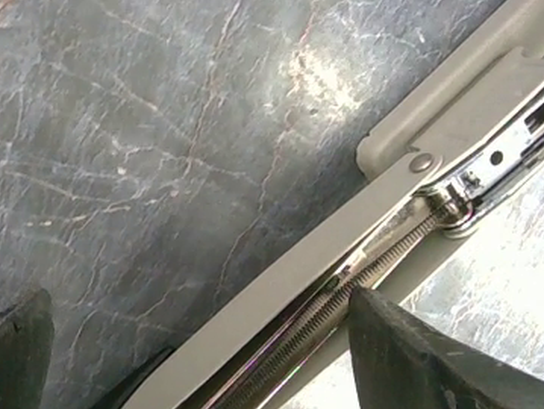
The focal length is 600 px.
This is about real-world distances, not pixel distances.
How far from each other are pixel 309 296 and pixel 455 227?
4.2cm

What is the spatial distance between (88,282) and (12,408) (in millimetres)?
43

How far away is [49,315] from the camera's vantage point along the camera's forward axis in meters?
0.141

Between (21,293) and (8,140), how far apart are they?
0.128 ft

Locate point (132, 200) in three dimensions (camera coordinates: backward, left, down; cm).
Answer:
(-14.8, 3.5, -0.1)

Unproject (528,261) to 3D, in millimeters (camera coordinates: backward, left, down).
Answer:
(-206, -84, 19)

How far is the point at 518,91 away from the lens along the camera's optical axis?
15.2cm

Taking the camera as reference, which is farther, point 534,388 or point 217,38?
point 217,38

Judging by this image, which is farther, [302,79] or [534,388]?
[302,79]

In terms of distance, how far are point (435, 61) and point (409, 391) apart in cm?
10.0

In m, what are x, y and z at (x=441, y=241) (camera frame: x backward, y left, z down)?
(-0.158, -0.043, 0.010)

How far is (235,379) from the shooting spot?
5.59 inches

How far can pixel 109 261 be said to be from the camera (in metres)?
0.150

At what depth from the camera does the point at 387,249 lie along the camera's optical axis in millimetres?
154

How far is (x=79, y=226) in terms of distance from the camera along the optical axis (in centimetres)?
14.5

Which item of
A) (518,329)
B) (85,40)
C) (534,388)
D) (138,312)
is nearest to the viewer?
(534,388)

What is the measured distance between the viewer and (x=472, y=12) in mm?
171

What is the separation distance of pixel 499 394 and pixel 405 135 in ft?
0.294

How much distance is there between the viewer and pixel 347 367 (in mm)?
190

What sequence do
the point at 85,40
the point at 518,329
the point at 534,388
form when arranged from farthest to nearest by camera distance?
the point at 518,329 > the point at 85,40 > the point at 534,388

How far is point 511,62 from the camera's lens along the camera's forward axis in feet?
0.523

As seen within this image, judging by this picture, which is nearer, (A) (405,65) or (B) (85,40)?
(B) (85,40)
